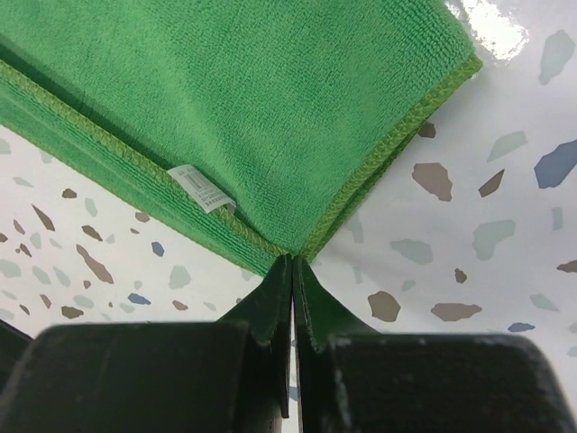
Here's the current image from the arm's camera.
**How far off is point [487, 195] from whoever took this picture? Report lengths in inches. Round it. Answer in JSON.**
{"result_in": 6}

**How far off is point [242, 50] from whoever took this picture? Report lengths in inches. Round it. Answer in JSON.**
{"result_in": 5}

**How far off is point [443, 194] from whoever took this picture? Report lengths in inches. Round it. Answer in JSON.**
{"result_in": 6}

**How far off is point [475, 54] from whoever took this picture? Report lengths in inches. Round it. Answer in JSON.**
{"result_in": 5}

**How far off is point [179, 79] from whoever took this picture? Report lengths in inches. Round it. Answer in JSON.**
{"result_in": 5}

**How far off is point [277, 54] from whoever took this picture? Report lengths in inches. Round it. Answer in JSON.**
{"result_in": 5}

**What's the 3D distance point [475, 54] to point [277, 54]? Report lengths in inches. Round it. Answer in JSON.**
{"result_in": 3}

